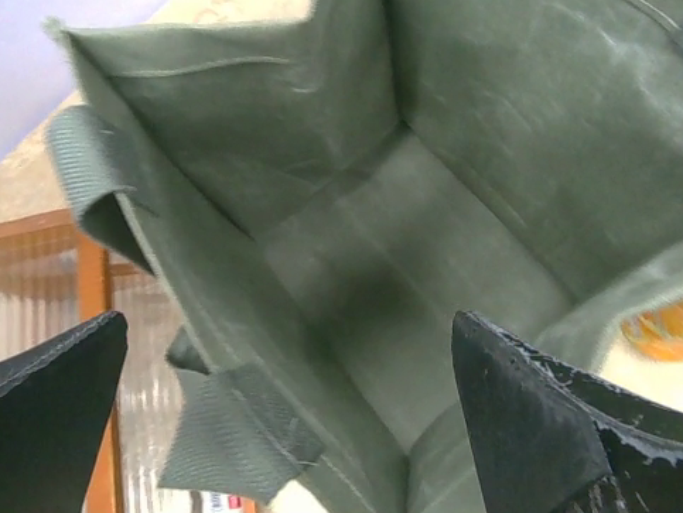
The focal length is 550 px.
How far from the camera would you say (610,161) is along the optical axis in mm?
289

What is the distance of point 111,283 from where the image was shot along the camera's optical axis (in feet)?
1.122

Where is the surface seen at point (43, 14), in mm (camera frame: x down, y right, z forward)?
(-224, -277, 486)

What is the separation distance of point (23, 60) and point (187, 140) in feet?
1.067

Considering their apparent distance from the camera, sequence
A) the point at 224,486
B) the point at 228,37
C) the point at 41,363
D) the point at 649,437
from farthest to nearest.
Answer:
the point at 228,37
the point at 224,486
the point at 41,363
the point at 649,437

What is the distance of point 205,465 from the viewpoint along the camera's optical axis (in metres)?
0.164

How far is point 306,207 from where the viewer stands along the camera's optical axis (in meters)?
0.492

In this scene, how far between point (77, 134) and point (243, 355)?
9.9cm

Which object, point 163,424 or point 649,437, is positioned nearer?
point 649,437

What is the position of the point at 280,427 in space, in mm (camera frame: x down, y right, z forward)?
(53, -19, 173)

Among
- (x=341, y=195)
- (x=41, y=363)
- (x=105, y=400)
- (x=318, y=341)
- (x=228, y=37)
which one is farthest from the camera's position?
(x=341, y=195)

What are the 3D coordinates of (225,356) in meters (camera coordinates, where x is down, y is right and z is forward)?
(0.033, -0.039, 0.184)

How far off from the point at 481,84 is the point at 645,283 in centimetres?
18.5

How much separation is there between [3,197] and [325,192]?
1.103 ft

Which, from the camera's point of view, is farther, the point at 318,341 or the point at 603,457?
the point at 318,341

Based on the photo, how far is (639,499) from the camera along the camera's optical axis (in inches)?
2.65

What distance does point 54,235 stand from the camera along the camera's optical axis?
341 millimetres

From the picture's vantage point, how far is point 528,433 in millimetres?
100

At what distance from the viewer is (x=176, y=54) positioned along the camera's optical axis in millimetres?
218

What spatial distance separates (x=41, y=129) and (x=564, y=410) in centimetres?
60.8

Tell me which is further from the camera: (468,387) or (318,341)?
(318,341)

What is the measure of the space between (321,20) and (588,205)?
20.2 cm

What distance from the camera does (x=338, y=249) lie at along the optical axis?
0.482m
